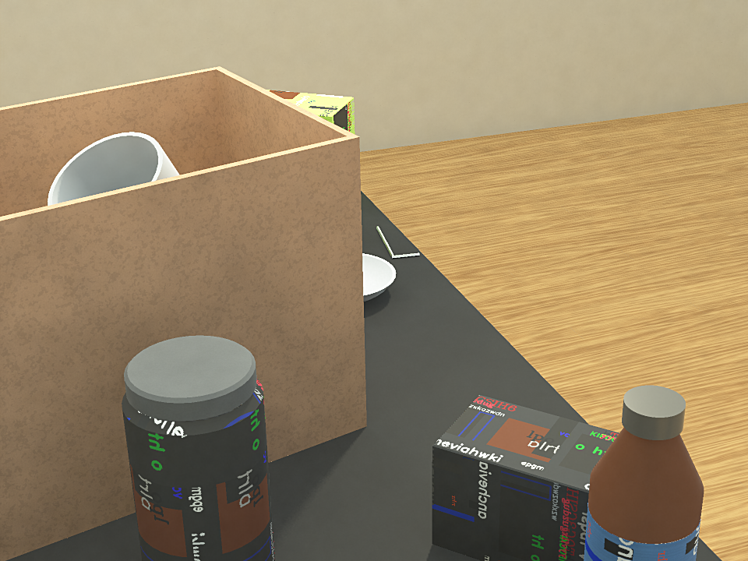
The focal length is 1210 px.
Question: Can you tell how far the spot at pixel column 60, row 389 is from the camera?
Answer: Around 0.721 meters

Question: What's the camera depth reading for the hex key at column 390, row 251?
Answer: Around 1.135 meters

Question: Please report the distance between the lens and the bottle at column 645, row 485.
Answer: Around 0.590 meters

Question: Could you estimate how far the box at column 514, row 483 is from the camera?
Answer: Around 0.697 meters

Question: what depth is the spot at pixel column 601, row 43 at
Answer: Around 3.584 meters

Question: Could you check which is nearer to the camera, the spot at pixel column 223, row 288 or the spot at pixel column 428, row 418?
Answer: The spot at pixel column 223, row 288

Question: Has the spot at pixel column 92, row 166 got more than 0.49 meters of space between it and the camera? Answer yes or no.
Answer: Yes

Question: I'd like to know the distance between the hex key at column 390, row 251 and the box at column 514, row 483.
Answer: Around 0.466 meters

